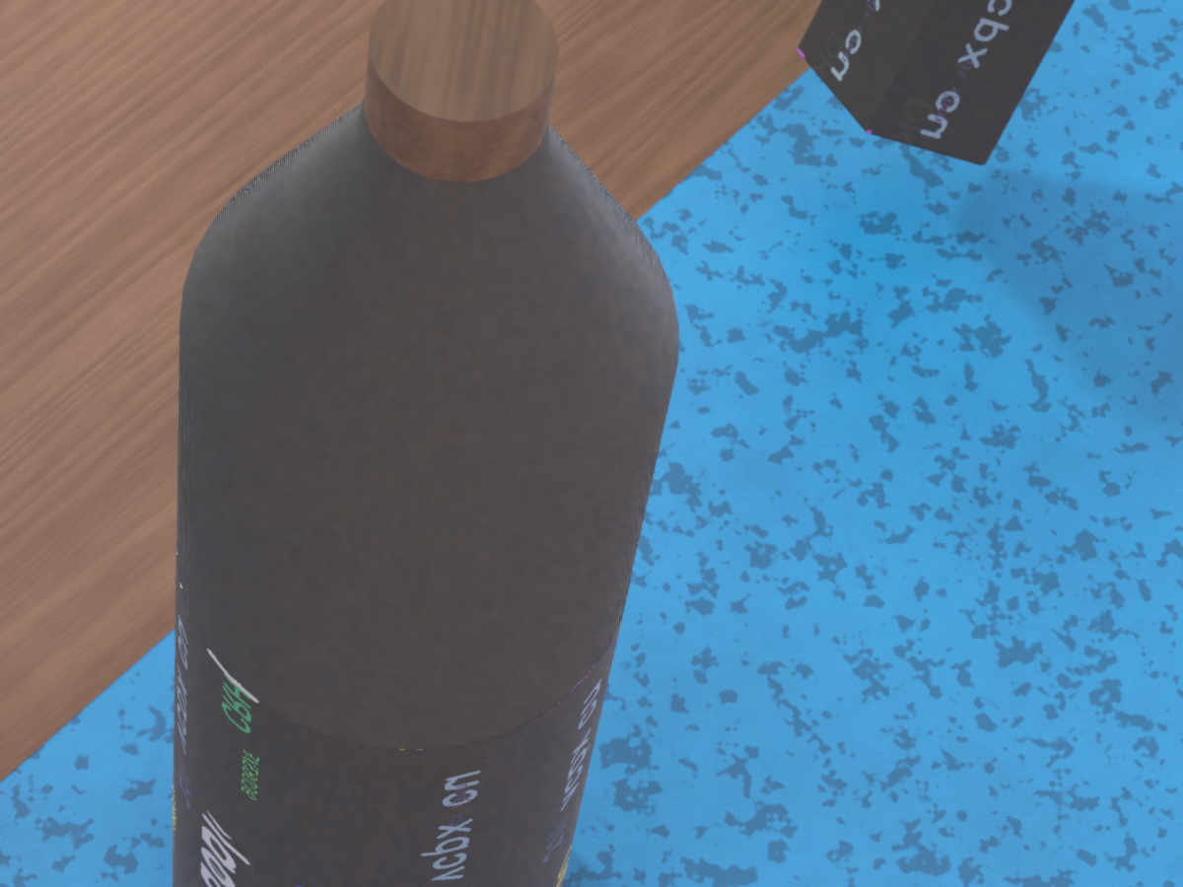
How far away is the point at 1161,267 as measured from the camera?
3.138 feet

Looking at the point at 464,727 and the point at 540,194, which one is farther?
the point at 464,727

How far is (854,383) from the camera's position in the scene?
3.041 feet

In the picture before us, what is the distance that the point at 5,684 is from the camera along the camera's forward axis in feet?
2.81

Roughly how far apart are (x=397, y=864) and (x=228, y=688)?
58mm

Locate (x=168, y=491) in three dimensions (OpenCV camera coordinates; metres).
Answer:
(-0.103, 0.012, 0.889)

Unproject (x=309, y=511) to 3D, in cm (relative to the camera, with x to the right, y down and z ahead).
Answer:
(-4.8, 1.2, 62.1)

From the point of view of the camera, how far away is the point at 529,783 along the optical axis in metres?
0.72

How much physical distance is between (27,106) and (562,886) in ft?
0.84

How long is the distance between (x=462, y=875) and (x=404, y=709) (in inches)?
3.03

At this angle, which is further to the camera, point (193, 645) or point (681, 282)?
point (681, 282)

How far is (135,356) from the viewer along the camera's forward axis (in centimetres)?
90.9

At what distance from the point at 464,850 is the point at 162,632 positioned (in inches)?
6.49

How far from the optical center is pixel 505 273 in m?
0.60

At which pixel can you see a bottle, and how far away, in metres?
(410,478), 0.613 metres

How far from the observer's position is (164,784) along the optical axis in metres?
0.85

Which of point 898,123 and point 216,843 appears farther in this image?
point 898,123

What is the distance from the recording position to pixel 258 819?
2.384ft
